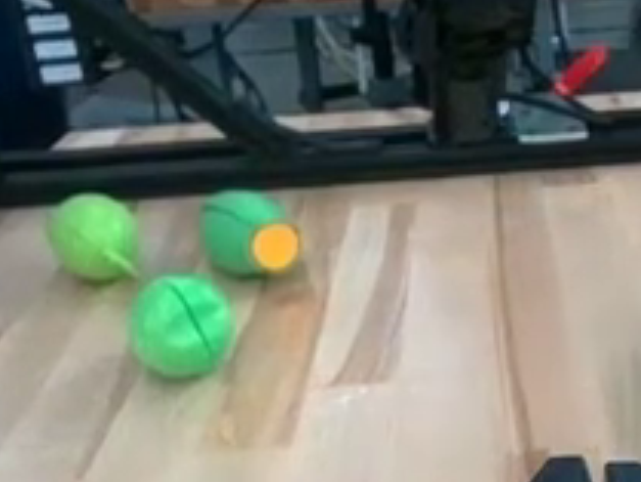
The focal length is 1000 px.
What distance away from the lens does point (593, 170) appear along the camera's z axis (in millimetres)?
726

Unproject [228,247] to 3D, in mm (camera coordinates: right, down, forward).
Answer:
(-51, 5, 611)

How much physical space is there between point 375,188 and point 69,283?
0.225 meters

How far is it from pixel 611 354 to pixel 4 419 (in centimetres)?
29.1

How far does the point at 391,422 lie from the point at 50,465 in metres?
0.148

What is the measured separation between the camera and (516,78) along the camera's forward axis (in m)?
0.790

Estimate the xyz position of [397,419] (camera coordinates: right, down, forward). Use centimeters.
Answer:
(3.5, 8.0, 45.0)

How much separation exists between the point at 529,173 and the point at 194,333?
331 mm

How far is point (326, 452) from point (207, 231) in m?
0.225

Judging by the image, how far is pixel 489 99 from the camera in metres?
0.726

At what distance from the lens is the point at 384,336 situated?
529 millimetres

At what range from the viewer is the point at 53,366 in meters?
0.548

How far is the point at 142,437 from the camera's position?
0.469 meters

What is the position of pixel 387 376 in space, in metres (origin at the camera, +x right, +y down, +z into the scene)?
(0.034, 0.066, 0.487)

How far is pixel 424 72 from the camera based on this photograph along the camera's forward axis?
750 millimetres

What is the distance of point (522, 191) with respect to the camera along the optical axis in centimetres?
70.3

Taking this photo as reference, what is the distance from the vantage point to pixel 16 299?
25.13 inches
